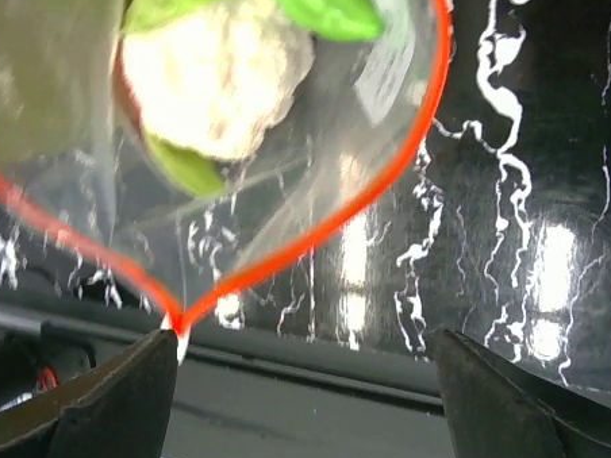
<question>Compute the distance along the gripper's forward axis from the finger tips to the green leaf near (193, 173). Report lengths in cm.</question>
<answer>16.1 centimetres</answer>
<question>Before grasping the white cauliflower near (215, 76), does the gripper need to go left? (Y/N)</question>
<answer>Y</answer>
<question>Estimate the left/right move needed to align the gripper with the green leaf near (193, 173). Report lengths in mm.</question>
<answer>left by 66 millimetres</answer>
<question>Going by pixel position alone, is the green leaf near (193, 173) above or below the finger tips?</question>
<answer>above</answer>
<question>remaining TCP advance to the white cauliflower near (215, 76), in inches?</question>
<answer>6.2 inches</answer>
